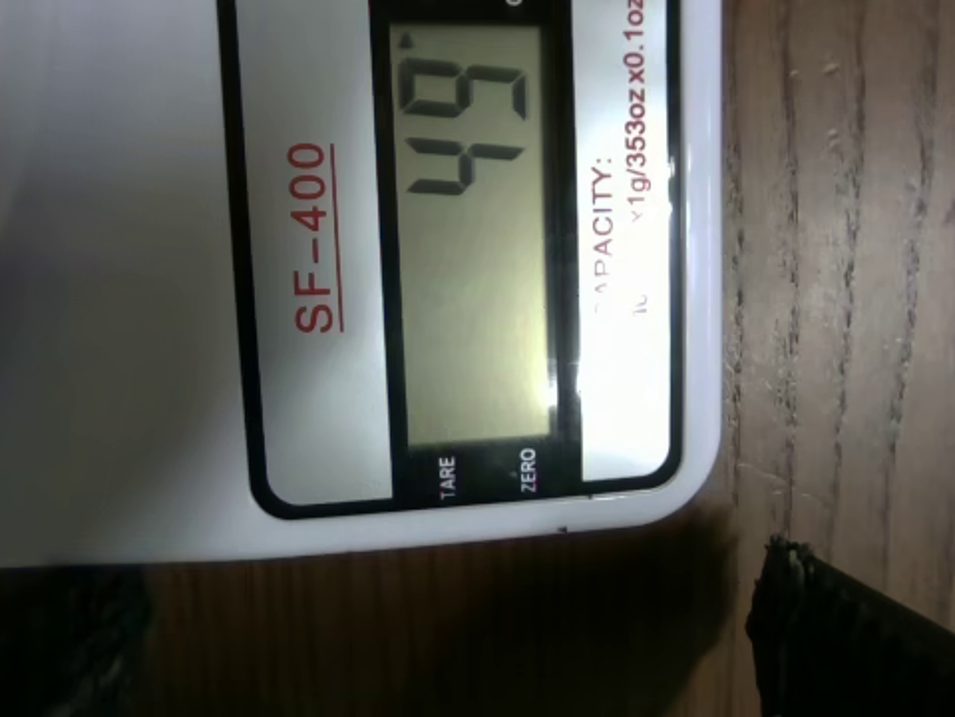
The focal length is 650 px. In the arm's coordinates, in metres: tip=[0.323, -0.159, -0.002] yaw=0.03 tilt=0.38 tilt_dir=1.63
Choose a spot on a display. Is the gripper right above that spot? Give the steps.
Display: at (466, 78)
Where the gripper would land: (449, 562)
Offset right in the image ≈ 0.002 m
Offset up in the image ≈ 0.071 m
Image right, in the arm's axes = (cos(yaw), sin(yaw)) = (cos(0.03), sin(0.03)) = (1.000, 0.030)
Image up, in the arm's axes = (-sin(yaw), cos(yaw)) = (-0.030, 1.000)
Move = offset right · image right + offset up · image up = 0.002 · (1.000, 0.030) + 0.071 · (-0.030, 1.000) = (0.000, 0.071) m
Goal = tip + move = (0.323, -0.159) + (0.000, 0.071) = (0.323, -0.088) m
Length of the move = √(0.000² + 0.071²) = 0.071 m
Lined up (within 0.02 m)? 0.071 ≥ 0.02, so no
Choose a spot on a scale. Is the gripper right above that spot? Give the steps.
Scale: at (325, 321)
Where the gripper would land: (449, 562)
Offset right in the image ≈ -0.016 m
Offset up in the image ≈ 0.039 m
Image right, in the arm's axes = (cos(yaw), sin(yaw)) = (cos(0.03), sin(0.03)) = (1.000, 0.030)
Image up, in the arm's axes = (-sin(yaw), cos(yaw)) = (-0.030, 1.000)
Move = offset right · image right + offset up · image up = -0.016 · (1.000, 0.030) + 0.039 · (-0.030, 1.000) = (-0.017, 0.039) m
Goal = tip + move = (0.323, -0.159) + (-0.017, 0.039) = (0.306, -0.120) m
Length of the move = √((-0.017)² + 0.039²) = 0.043 m
Lined up (within 0.02 m)? 0.043 ≥ 0.02, so no
